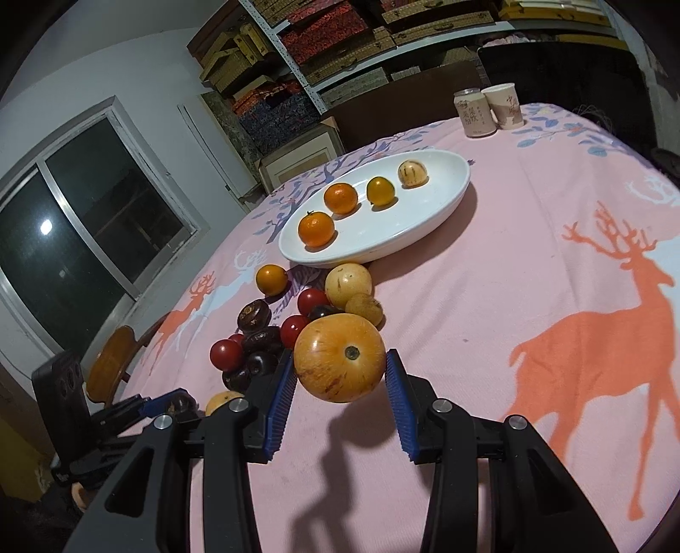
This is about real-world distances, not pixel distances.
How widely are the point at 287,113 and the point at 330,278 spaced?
5.384 feet

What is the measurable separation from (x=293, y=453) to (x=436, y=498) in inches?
5.44

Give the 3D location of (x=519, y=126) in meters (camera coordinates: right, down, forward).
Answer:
(0.333, -0.307, 0.335)

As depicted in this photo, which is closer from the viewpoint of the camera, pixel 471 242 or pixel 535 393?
pixel 535 393

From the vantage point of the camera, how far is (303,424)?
16.8cm

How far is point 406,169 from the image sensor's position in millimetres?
314

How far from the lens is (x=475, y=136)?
381 millimetres

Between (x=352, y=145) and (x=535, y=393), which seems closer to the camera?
(x=535, y=393)

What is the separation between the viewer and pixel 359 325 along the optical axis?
127 millimetres

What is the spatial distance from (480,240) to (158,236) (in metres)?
1.612

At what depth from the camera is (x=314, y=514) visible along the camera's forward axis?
0.371 ft

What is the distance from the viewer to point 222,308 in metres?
0.364

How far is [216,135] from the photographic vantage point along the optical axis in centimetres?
137.9

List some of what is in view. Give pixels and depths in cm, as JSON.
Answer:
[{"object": "can", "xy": [474, 113], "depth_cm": 34.5}, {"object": "yellow-orange fruit", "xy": [339, 362], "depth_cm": 11.4}, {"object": "paper cup", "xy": [507, 106], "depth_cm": 31.3}]

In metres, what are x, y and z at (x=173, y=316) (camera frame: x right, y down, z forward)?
(-0.326, 0.051, 0.430)

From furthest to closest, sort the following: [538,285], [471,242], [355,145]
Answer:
1. [355,145]
2. [471,242]
3. [538,285]

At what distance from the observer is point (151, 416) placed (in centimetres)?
19.3

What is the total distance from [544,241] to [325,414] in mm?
217
